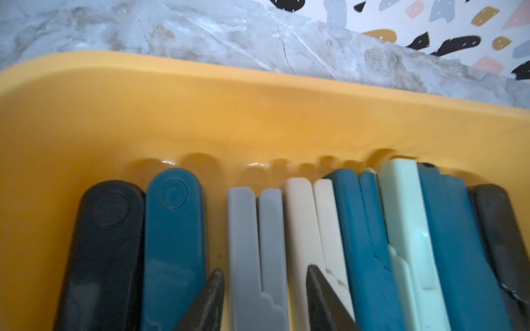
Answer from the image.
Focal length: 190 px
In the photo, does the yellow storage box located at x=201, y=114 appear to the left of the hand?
Yes.
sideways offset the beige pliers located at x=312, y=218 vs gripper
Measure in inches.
It's 1.2 inches right.
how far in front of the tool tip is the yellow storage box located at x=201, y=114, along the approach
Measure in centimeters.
Around 3.6 centimeters forward.
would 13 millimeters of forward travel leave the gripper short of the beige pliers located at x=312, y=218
Yes.
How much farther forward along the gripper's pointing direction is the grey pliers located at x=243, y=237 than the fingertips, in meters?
0.012 meters forward.
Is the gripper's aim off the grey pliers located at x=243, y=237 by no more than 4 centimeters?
Yes.
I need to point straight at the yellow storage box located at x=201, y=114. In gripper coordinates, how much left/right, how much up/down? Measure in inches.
Move 1.2 inches left and 2.7 inches up.
